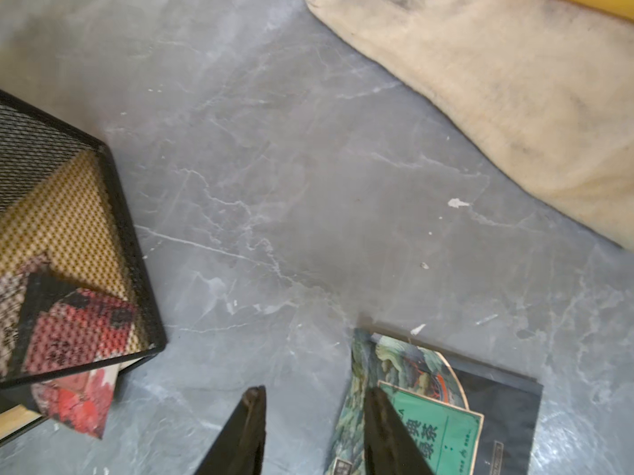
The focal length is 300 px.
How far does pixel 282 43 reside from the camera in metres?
0.212

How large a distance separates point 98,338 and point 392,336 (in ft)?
0.594

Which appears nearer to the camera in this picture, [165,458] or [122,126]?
[165,458]

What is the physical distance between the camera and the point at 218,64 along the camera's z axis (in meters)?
0.224

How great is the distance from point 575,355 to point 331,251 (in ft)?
0.409

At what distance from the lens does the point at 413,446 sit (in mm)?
72

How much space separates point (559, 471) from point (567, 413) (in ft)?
0.077

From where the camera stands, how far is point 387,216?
17.6cm

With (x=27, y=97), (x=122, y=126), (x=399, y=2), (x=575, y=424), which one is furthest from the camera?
(x=27, y=97)

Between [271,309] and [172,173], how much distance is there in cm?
12.1

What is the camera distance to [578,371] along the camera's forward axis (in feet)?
0.470

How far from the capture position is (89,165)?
217mm

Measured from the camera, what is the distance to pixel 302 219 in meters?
0.188

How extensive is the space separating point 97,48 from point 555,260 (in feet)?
1.223

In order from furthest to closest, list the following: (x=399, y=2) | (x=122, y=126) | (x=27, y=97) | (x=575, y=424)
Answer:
(x=27, y=97) > (x=122, y=126) > (x=399, y=2) > (x=575, y=424)

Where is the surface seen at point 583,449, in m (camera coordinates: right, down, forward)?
(0.118, 0.088, 0.139)

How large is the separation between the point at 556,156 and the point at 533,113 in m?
0.025

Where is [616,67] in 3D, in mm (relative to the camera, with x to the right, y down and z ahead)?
(149, -80, 153)

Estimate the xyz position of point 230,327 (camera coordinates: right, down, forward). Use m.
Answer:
(-0.055, 0.053, 0.190)

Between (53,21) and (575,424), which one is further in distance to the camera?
(53,21)

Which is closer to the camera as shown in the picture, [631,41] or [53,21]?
[631,41]

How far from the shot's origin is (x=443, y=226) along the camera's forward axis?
168mm

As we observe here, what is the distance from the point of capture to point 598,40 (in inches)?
6.15
